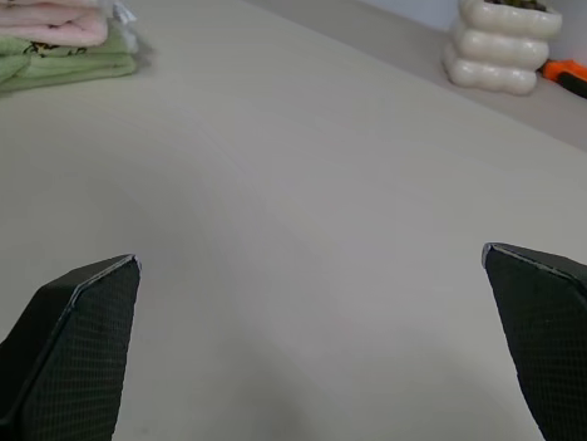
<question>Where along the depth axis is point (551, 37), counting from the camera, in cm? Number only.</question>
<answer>50.4</answer>
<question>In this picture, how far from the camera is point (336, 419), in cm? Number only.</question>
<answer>16.7</answer>
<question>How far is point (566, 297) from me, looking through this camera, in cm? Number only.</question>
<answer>7.6</answer>
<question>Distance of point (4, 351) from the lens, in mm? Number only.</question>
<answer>62</answer>
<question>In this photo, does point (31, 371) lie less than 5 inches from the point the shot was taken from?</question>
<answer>yep</answer>
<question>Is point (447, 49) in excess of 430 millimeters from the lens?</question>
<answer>yep</answer>
